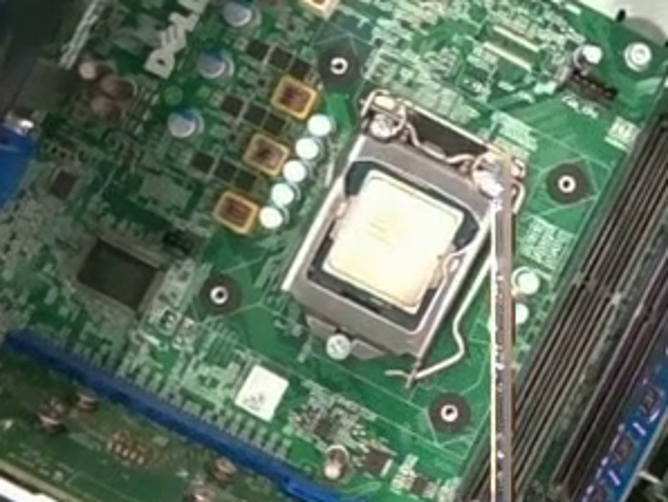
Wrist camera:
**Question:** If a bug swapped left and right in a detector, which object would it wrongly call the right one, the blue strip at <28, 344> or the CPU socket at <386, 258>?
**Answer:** the blue strip

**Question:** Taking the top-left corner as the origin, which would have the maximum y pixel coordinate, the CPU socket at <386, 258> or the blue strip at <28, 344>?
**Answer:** the blue strip

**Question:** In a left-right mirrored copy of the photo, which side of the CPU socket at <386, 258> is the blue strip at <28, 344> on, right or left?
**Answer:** right

